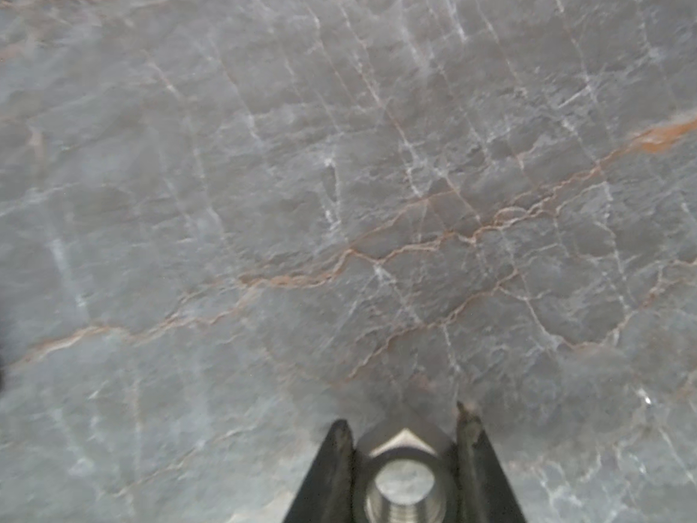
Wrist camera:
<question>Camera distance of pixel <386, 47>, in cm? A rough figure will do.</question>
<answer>approximately 10 cm</answer>
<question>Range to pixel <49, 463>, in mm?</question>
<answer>approximately 131 mm</answer>
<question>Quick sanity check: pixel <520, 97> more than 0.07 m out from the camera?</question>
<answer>yes</answer>
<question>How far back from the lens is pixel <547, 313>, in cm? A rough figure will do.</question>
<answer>approximately 10 cm</answer>
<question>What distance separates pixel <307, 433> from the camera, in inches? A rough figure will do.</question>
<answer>approximately 5 in</answer>
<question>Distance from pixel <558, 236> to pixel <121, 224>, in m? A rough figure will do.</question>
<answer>approximately 0.12 m</answer>
